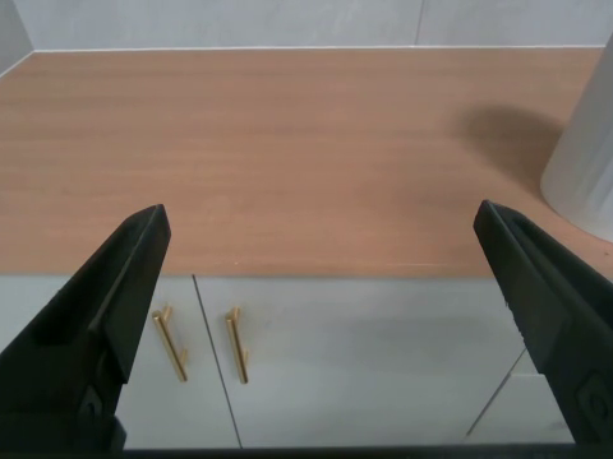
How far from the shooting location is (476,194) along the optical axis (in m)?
0.496

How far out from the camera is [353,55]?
0.818m

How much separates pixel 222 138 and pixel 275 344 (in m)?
0.291

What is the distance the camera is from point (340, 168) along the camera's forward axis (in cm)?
52.9

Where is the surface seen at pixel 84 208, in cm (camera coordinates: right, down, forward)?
(-25.6, -2.4, 46.7)

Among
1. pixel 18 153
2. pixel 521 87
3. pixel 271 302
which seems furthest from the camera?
pixel 521 87

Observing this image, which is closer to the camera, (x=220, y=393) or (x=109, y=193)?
(x=109, y=193)

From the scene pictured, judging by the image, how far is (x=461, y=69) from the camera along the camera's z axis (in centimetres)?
77.6

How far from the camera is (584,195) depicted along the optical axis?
0.433 meters

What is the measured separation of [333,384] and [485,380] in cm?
22.8

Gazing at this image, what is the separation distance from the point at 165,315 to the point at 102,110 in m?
0.377

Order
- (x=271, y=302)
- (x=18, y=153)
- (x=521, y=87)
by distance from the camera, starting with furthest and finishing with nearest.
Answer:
1. (x=521, y=87)
2. (x=18, y=153)
3. (x=271, y=302)

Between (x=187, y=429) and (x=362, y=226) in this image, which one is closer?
(x=362, y=226)

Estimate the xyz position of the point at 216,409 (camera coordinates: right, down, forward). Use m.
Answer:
(-0.156, 0.311, 0.702)

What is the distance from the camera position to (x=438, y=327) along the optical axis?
0.494 metres

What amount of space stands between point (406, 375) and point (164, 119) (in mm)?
522

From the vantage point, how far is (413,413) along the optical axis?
722 millimetres

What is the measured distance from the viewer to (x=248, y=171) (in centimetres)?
52.2

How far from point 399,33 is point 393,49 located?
0.030 meters

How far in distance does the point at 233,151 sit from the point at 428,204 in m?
0.262

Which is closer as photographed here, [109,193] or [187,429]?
[109,193]

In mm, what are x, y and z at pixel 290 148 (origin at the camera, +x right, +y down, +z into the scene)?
(-23, -110, 563)

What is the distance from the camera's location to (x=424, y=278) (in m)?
0.413
